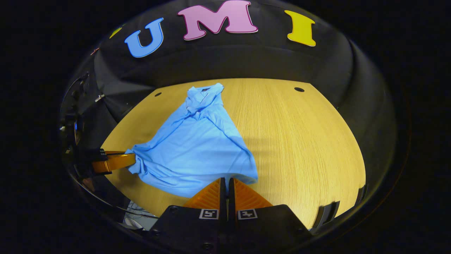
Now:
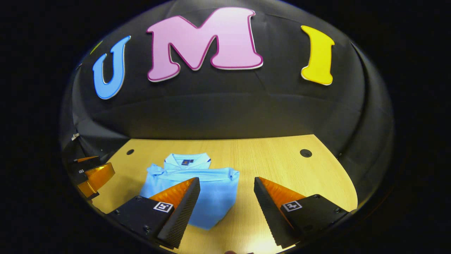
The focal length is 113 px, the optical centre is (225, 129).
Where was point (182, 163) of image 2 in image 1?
[201, 91]
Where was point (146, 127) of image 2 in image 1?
[176, 73]
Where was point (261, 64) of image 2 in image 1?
[257, 30]
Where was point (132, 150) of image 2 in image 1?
[160, 93]
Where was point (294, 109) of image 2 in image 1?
[286, 59]
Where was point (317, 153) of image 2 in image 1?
[310, 93]
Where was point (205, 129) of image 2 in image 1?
[222, 71]
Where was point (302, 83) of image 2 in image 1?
[290, 42]
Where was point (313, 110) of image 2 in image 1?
[303, 62]
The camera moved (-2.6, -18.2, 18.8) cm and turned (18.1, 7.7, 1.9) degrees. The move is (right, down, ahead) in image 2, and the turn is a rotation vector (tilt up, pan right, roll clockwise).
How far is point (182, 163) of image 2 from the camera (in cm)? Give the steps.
Match in image 1: (201, 91)
Lens distortion: too large to triangulate
Depth by eye ≈ 38.4 cm
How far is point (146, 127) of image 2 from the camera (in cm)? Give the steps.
Match in image 1: (176, 73)
Lens distortion: too large to triangulate
Depth by eye ≈ 45.3 cm
